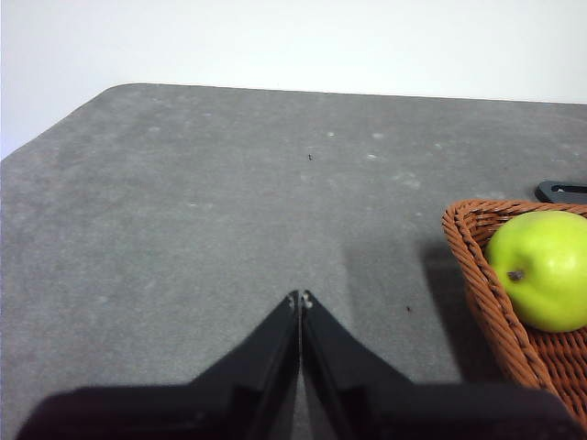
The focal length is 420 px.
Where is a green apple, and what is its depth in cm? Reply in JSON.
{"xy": [537, 252], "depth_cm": 23.4}
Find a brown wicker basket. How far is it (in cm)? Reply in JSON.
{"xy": [561, 352], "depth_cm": 25.4}
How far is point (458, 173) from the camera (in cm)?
48.8
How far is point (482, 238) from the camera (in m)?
0.302
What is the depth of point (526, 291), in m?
0.237
